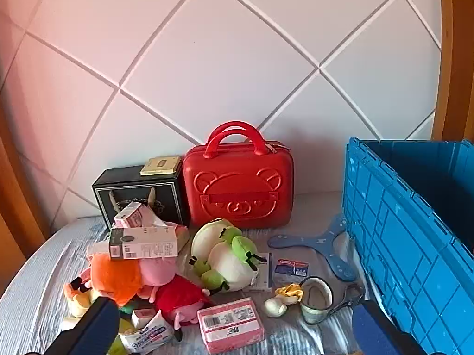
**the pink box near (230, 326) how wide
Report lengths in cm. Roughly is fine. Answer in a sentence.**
The true width of the pink box near (230, 326) is 12 cm.

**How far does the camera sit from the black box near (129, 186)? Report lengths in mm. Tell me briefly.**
The depth of the black box near (129, 186) is 787 mm.

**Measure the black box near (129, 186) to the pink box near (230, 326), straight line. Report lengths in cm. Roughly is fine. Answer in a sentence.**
The Euclidean distance from the black box near (129, 186) to the pink box near (230, 326) measures 49 cm.

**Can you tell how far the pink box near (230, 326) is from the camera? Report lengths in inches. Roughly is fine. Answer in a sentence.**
The pink box near (230, 326) appears at a camera distance of 21 in.

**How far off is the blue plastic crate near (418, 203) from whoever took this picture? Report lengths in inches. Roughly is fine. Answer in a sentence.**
The blue plastic crate near (418, 203) appears at a camera distance of 15 in.

